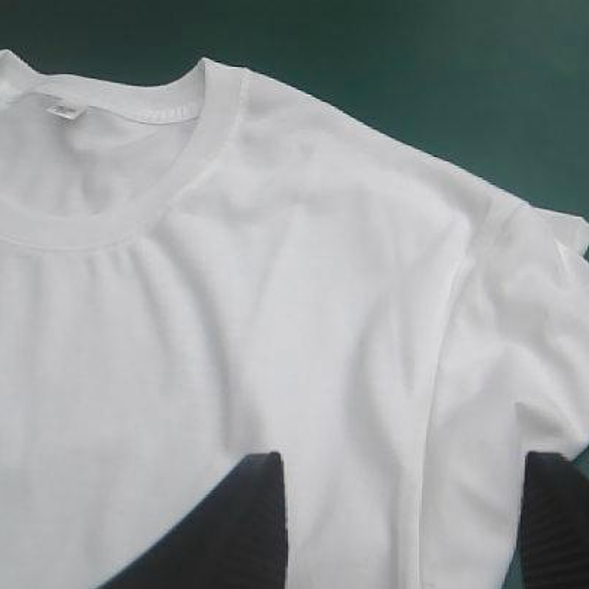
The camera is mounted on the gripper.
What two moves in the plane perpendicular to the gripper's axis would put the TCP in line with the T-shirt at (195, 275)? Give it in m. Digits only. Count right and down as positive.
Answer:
-0.099, 0.036
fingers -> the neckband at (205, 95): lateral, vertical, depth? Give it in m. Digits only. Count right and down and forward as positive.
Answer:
-0.105, -0.046, 0.318
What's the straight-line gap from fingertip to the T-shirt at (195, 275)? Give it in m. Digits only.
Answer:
0.263
